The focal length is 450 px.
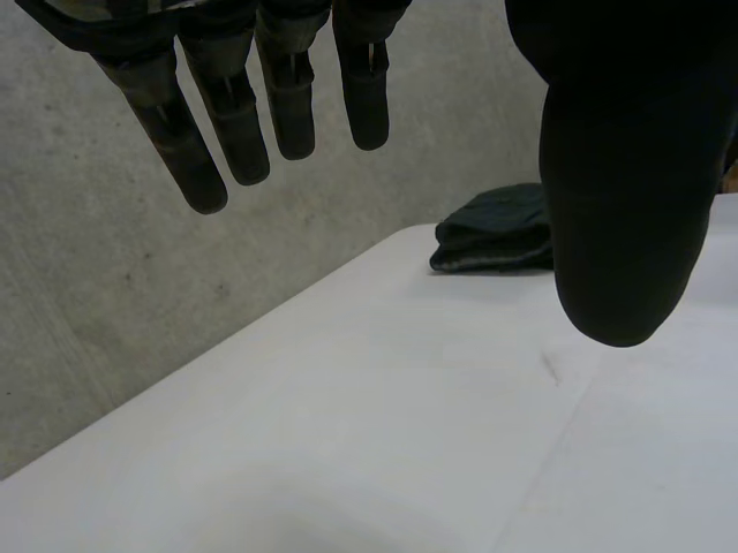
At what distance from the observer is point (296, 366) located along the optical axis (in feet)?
1.751

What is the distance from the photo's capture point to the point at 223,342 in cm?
70.9

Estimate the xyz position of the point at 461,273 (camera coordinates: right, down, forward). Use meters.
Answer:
(0.127, -0.009, 0.630)

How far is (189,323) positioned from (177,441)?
0.248 meters

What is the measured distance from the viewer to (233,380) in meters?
0.561

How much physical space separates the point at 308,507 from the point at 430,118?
0.936m

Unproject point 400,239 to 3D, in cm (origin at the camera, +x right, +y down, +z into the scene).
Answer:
(6.2, -8.4, 91.6)

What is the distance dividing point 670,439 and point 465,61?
1095 mm

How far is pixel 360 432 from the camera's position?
38.3 centimetres

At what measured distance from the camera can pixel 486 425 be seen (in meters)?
0.342

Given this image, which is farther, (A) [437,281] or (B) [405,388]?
(A) [437,281]

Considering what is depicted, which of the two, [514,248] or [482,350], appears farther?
[514,248]

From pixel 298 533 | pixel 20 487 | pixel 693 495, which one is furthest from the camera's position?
pixel 20 487

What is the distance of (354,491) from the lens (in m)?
0.323

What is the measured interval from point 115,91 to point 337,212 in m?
0.407

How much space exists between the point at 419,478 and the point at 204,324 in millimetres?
484

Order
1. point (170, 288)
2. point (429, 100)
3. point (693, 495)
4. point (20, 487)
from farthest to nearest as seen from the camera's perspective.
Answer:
point (429, 100), point (170, 288), point (20, 487), point (693, 495)

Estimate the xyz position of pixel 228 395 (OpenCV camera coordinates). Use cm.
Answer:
(-16.5, 13.5, 52.8)

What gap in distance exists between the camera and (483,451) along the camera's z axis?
1.049 ft

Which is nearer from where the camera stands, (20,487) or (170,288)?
(20,487)

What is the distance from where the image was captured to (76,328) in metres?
0.579

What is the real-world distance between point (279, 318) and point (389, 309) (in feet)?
0.675

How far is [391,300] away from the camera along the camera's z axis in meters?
0.630
